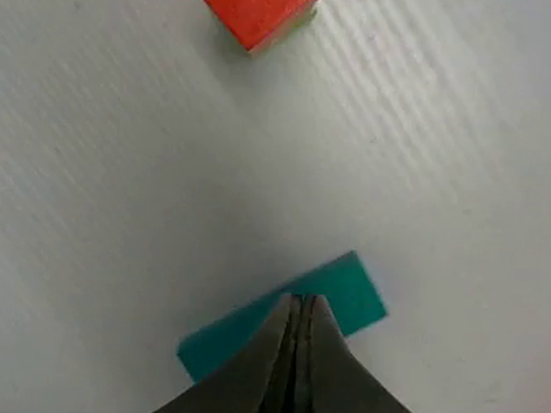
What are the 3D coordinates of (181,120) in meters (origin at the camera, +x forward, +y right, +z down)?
(0.234, -0.033, -0.030)

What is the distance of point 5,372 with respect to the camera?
0.827 ft

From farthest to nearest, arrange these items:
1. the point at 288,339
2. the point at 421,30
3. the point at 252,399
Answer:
the point at 421,30, the point at 288,339, the point at 252,399

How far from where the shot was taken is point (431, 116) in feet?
0.761

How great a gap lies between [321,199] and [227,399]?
15.6 centimetres

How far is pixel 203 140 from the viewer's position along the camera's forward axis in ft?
0.771

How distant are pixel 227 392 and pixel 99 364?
176mm

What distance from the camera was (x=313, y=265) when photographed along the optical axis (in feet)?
0.797

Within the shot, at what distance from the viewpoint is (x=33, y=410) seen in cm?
25.5

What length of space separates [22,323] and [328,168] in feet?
0.423

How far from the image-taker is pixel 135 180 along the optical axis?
0.238 m

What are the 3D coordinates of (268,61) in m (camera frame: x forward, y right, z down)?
(0.230, -0.002, -0.051)

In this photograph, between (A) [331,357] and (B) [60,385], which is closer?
(A) [331,357]

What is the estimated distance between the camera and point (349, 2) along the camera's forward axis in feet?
0.741

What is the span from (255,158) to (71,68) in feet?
0.231

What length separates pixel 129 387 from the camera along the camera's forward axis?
253 millimetres

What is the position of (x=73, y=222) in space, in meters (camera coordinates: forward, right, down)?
(0.241, -0.073, 0.006)

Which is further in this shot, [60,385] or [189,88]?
[60,385]

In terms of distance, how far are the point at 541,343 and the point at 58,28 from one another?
214mm

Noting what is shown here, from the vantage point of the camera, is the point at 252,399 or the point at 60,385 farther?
the point at 60,385

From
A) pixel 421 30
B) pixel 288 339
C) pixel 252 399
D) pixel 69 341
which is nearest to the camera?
pixel 252 399

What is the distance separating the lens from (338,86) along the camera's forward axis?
0.758 feet

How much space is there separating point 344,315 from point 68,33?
0.451 ft
